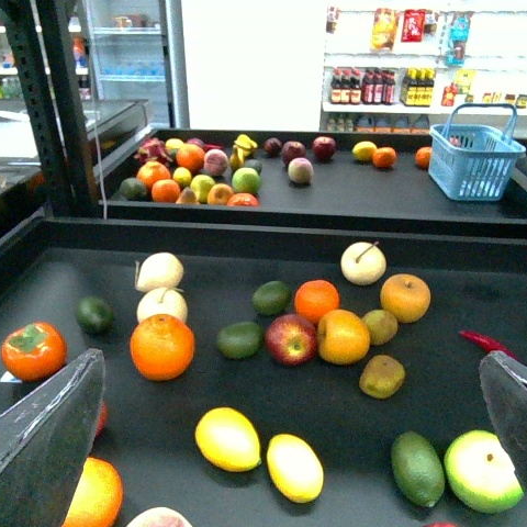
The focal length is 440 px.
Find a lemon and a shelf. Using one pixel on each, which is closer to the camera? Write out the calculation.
Lemon: at (295, 466), depth: about 50.7 cm
Shelf: at (33, 286), depth: about 90.9 cm
Compare the depths: 50.7 < 90.9
Closer to the camera: lemon
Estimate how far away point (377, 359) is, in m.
0.652
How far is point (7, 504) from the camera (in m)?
0.067
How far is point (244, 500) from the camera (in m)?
0.511
